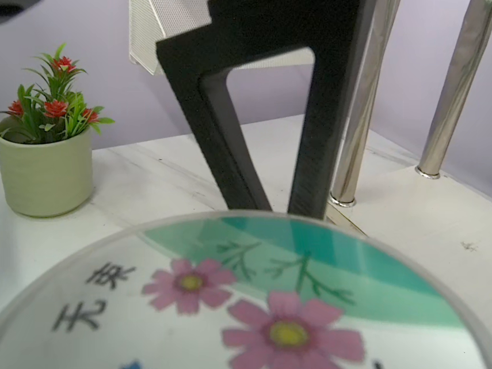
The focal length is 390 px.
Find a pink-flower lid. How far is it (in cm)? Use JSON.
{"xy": [235, 351], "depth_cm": 5.6}
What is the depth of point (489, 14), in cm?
41.9
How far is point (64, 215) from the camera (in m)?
0.46
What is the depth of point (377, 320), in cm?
6.2
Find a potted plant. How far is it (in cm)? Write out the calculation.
Position in the image: (43, 140)
Edges: (25, 215), (72, 60)
Size in pixels = sqrt((72 - 25)^2 + (215 - 60)^2) = 162 px
Actual size ≈ 17.2 cm
Distance = focal length * actual size / size in pixels = 390 * 17.2 / 162 = 41.4 cm
